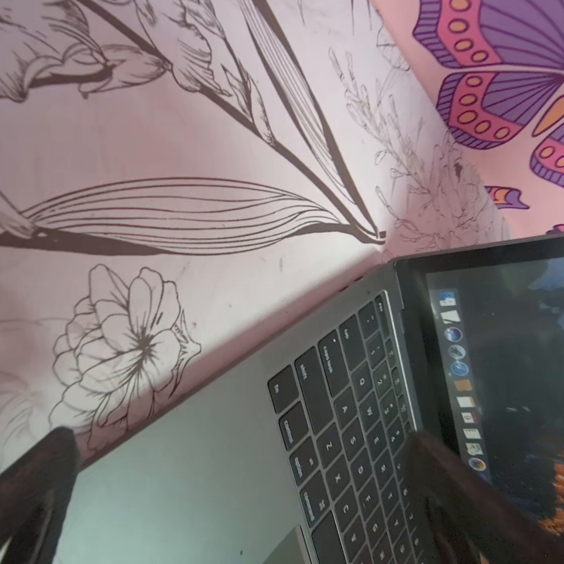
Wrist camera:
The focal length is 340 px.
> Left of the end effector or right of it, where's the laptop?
For the laptop, it's right.
